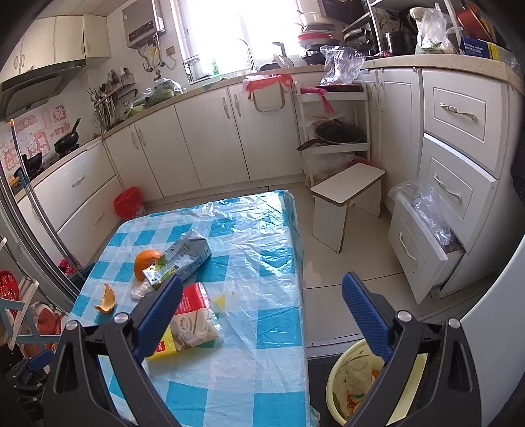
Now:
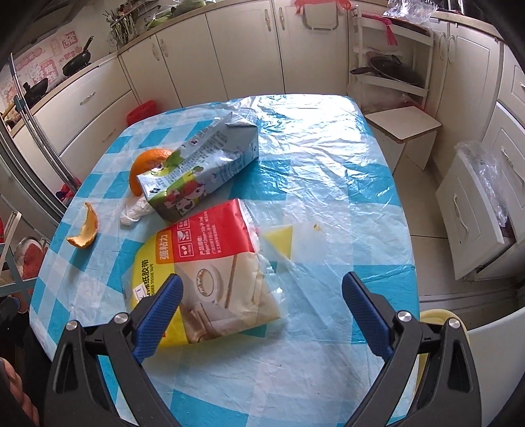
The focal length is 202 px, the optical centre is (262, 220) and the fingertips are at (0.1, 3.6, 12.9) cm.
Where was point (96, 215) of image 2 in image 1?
[113, 292]
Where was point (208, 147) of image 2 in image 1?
[180, 253]
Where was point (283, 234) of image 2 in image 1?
[221, 298]
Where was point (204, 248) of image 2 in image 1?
[182, 308]
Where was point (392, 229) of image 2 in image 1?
[283, 288]
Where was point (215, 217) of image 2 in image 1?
[187, 293]
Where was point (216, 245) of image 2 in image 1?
[188, 306]
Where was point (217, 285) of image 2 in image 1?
[189, 324]
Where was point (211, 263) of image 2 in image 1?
[186, 314]
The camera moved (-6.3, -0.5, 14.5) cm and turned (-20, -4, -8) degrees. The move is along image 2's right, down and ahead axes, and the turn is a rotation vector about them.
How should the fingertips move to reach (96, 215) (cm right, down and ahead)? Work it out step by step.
Same point in image 1: (113, 292)
Lens distortion: too large to triangulate
Depth ≈ 19.6 cm
Right of the camera ≈ -21.6 cm
Down from the camera ≈ -0.5 cm
From the fingertips = (right, down, depth) − fingertips = (-21.6, -0.5, 19.6) − (0.1, 3.6, 12.9) = (-21.7, -4.1, 6.7) cm
Between the fingers? no
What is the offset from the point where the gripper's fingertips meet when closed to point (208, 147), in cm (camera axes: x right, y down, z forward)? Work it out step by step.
Same point in image 1: (180, 253)
Lens distortion: too large to triangulate
Depth ≈ 18.5 cm
Right of the camera ≈ -5.4 cm
Down from the camera ≈ -7.1 cm
From the fingertips = (right, down, depth) − fingertips = (-5.4, -7.1, 18.5) − (0.1, 3.6, 12.9) = (-5.5, -10.7, 5.6) cm
Between the fingers? no
